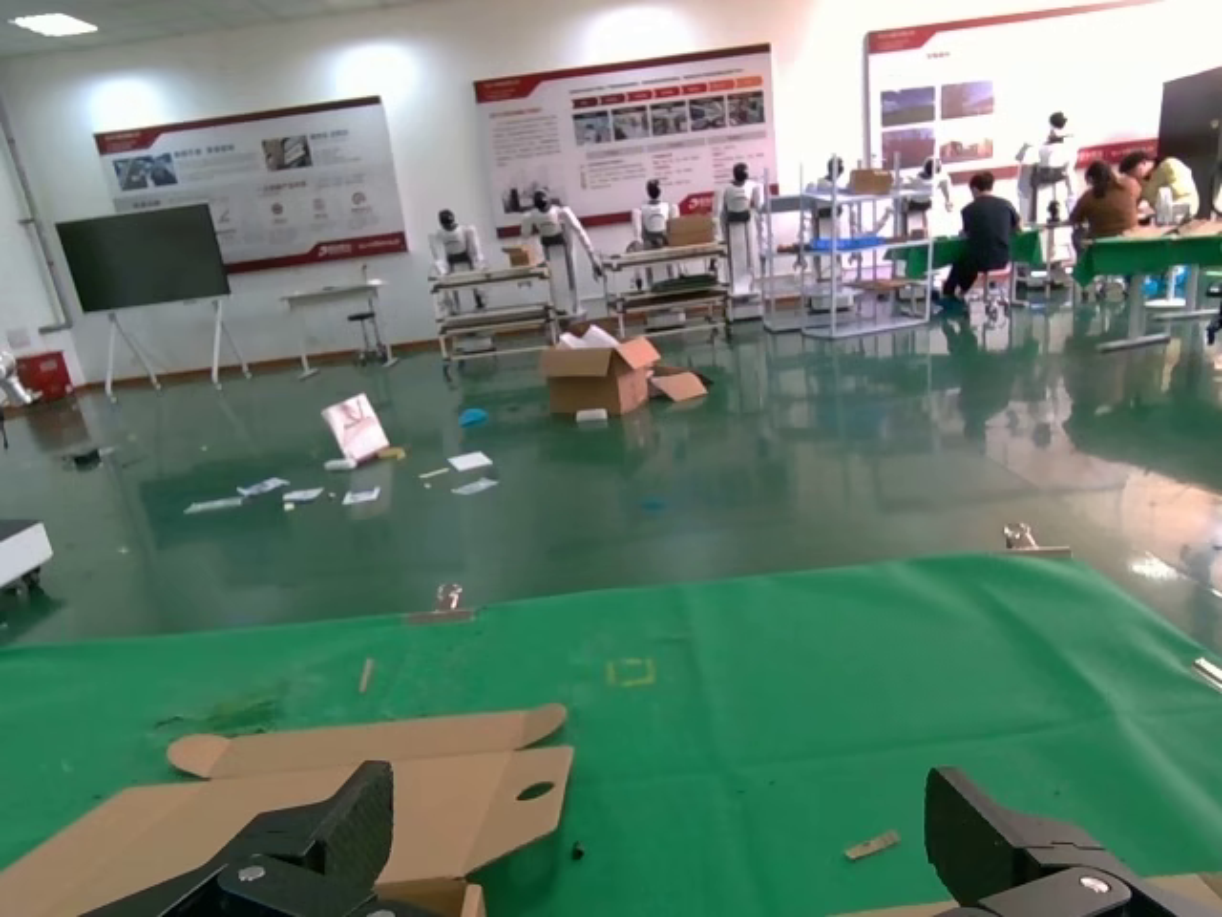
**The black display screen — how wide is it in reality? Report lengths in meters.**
0.78 m or so.

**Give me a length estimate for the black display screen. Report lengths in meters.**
It comes to about 1.30 m.

